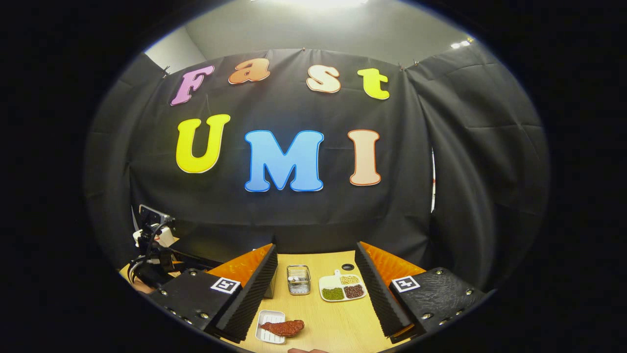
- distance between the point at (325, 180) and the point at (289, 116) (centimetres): 35.1
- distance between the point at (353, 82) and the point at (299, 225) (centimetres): 85.8
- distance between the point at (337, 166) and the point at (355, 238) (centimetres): 38.8
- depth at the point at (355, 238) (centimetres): 67.5
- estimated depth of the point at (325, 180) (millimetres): 650
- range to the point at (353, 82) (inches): 25.9
